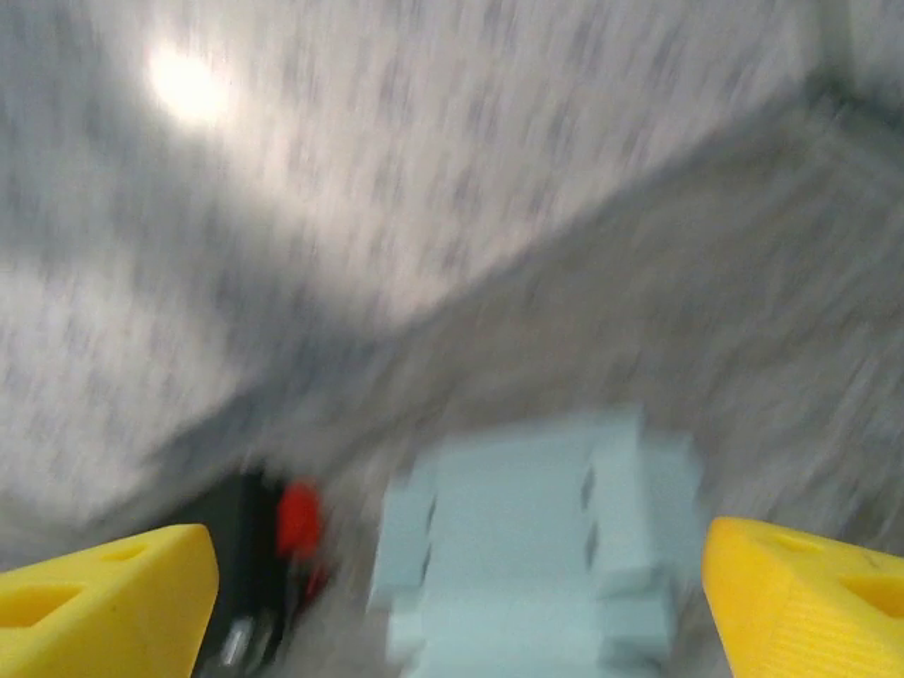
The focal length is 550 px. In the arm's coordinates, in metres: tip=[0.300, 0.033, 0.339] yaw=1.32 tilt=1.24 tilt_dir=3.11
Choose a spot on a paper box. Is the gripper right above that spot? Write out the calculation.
Paper box: pixel (544, 551)
Where the gripper would land: below the image
Offset right in the image ≈ -0.128 m
Offset up in the image ≈ 0.128 m
Image right, in the arm's axes = (cos(yaw), sin(yaw)) = (cos(1.32), sin(1.32)) = (0.248, 0.969)
Image up, in the arm's axes = (-sin(yaw), cos(yaw)) = (-0.969, 0.248)
Move = offset right · image right + offset up · image up = -0.128 · (0.248, 0.969) + 0.128 · (-0.969, 0.248) = (-0.156, -0.092) m
Goal = tip + move = (0.300, 0.033) + (-0.156, -0.092) = (0.144, -0.059) m
Distance to move = √((-0.156)² + (-0.092)²) = 0.181 m
Lined up (within 0.02 m)? 0.181 ≥ 0.02, so no
